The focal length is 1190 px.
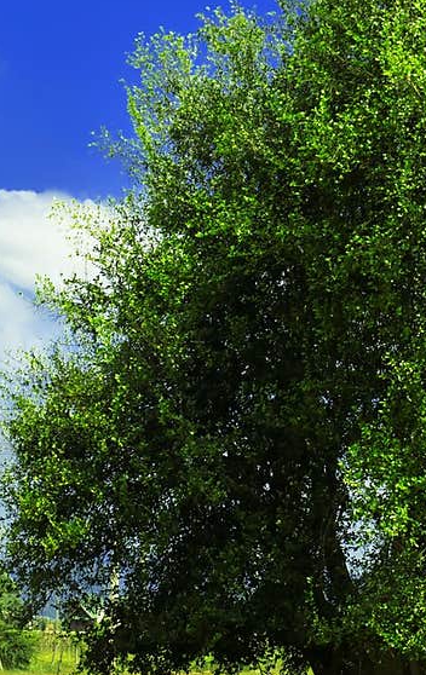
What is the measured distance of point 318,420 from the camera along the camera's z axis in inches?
923

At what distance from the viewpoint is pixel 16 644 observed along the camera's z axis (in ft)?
241

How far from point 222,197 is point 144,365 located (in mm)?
4073

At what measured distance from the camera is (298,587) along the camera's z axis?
949 inches

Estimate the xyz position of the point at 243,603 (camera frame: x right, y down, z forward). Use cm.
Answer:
(62, 542, 2388)

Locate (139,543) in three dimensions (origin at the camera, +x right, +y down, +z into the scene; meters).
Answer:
(-1.55, 4.37, 24.99)

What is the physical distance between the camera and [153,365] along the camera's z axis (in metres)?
25.1

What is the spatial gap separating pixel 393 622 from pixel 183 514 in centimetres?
544

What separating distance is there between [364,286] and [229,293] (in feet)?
10.6

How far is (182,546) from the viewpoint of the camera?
2507 cm

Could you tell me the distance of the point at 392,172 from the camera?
23006 millimetres

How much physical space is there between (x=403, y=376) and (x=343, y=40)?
318 inches

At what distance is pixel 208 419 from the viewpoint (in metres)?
25.2

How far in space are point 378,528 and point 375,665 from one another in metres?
4.91

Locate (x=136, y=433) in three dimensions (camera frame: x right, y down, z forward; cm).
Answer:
(-156, 197, 2426)

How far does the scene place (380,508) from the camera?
21.9 m

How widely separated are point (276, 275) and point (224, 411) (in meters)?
3.14

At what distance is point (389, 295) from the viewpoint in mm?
22182
